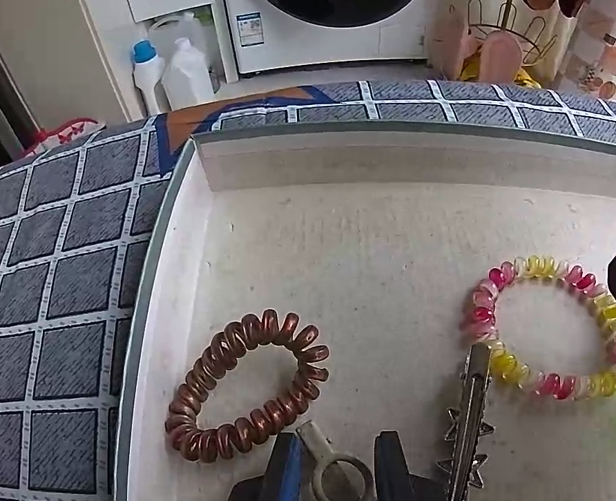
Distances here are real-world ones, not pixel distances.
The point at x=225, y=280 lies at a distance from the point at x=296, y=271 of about 3 centimetres.
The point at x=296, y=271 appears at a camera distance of 17 centimetres.
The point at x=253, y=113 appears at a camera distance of 23 centimetres.
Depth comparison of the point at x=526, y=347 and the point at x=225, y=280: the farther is the point at x=225, y=280.
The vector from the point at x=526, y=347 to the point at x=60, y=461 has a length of 19 centimetres.
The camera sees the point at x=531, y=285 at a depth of 16 centimetres.
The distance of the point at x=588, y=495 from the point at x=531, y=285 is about 9 centimetres.
